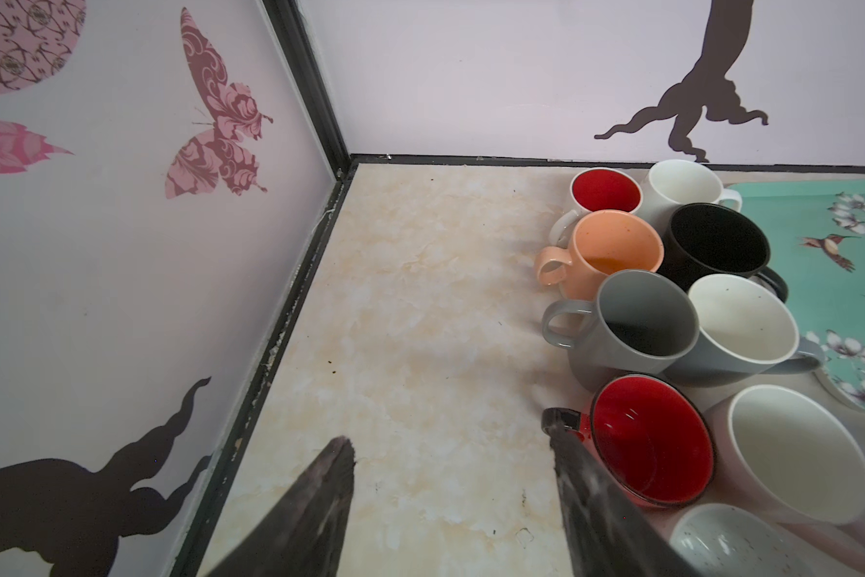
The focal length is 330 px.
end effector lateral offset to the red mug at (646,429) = Right 18.9 cm
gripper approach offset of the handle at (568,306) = 18.5 cm
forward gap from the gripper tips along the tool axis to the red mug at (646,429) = 14.9 cm
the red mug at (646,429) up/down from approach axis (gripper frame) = Down 17.6 cm
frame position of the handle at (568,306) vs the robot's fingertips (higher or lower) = Higher
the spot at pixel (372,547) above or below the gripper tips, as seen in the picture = Below
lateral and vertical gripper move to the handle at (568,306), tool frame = Right 11.0 cm, down 6.9 cm
